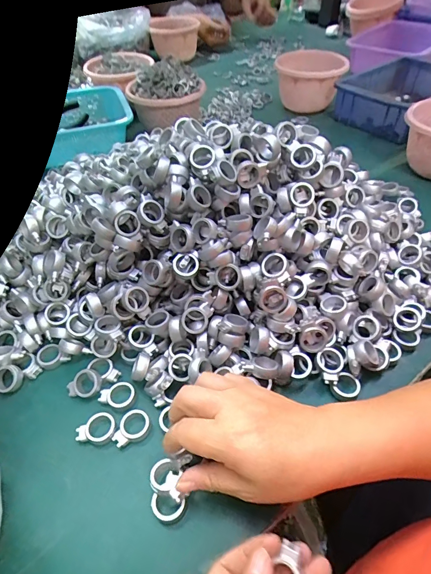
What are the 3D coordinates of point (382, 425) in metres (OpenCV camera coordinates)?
(0.115, 0.095, 0.244)

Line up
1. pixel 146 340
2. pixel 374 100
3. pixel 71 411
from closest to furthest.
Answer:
pixel 71 411, pixel 146 340, pixel 374 100

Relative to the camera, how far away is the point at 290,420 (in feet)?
0.815

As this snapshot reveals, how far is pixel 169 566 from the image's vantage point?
0.823ft

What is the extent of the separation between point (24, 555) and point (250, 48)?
1387mm

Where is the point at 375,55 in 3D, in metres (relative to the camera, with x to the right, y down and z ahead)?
(0.337, -0.489, 0.745)

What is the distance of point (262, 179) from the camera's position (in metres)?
0.371

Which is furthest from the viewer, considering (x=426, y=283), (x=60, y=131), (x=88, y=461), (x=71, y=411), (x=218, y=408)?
(x=60, y=131)

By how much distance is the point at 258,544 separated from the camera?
0.238m

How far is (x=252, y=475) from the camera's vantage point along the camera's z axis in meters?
0.231

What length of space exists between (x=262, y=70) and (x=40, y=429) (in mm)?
1050

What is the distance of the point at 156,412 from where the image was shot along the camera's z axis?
325mm

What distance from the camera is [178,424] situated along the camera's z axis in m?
0.263

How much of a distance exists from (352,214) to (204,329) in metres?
0.201

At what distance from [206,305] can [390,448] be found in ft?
0.625

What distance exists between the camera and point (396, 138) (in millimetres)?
613

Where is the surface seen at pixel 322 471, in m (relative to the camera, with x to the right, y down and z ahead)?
(0.069, 0.120, 0.229)

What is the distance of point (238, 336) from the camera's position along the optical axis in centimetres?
33.8

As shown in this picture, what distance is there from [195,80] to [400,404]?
67.1cm

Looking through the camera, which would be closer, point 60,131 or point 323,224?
point 323,224

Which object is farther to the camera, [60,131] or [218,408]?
[60,131]

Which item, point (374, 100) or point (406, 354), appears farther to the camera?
point (374, 100)

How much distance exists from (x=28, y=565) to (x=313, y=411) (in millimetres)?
233
